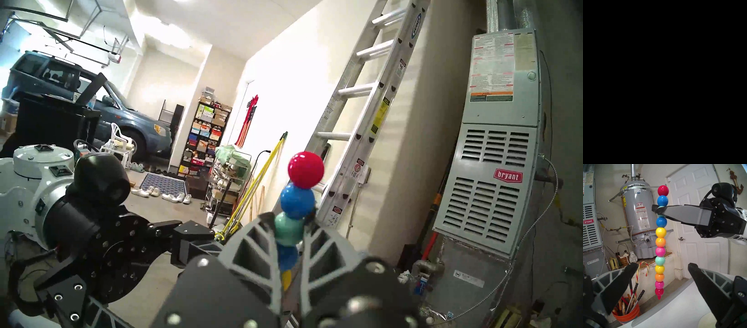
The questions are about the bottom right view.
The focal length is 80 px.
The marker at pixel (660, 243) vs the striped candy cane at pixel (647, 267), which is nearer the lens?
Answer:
The marker, it seems.
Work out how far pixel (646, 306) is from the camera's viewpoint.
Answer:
Its depth is about 113.0 centimeters.
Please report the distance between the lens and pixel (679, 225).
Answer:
Close to 145.8 centimeters.
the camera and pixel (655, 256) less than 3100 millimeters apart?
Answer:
Yes
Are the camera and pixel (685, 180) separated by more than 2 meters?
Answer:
No
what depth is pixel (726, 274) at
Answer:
It's roughly 43.8 centimeters from the lens.
